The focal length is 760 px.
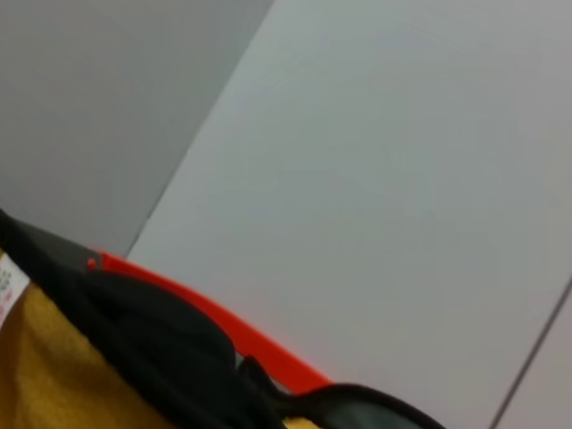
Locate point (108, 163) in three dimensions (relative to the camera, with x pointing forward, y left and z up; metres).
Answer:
(0.718, 0.170, 0.049)

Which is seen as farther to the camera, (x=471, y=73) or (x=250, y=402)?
(x=471, y=73)

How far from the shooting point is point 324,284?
618 mm

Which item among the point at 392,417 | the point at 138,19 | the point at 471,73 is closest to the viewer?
the point at 392,417

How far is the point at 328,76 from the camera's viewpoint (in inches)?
27.08

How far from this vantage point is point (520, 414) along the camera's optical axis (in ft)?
1.636

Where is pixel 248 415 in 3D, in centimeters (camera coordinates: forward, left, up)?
(37.0, 1.8, -9.7)

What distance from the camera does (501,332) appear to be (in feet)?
1.719

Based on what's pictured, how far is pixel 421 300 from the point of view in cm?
56.5

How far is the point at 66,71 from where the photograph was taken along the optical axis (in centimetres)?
66.3

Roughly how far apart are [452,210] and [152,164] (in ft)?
1.029

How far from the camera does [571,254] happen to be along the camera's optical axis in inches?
20.25

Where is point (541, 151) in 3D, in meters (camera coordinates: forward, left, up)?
(0.550, -0.181, 0.045)

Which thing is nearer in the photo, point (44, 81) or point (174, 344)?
point (174, 344)

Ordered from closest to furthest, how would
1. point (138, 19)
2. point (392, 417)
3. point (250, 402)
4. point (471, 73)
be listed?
1. point (250, 402)
2. point (392, 417)
3. point (471, 73)
4. point (138, 19)

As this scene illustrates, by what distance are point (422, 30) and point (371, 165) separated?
125mm

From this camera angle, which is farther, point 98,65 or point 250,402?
point 98,65

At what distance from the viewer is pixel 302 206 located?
65.7 centimetres

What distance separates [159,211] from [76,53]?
7.12 inches

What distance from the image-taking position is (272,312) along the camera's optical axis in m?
0.639

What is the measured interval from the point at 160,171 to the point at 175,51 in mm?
121

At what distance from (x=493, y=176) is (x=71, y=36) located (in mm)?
374

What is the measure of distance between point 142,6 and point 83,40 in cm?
6.4
